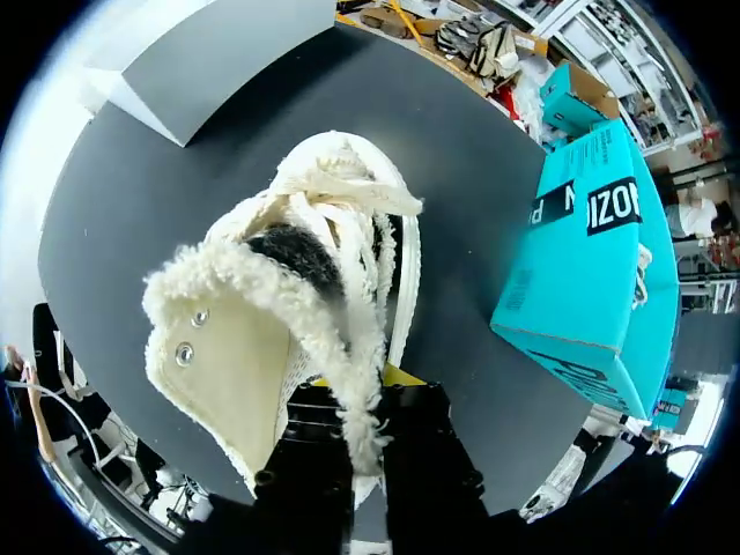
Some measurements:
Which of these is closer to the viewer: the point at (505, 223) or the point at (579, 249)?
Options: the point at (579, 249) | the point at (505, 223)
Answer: the point at (579, 249)
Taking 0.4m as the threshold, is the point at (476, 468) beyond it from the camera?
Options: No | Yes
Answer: No
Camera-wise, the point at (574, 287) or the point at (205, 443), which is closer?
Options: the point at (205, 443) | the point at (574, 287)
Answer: the point at (574, 287)
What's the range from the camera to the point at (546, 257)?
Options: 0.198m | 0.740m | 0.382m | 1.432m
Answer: 0.198m
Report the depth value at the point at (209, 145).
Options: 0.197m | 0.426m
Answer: 0.197m
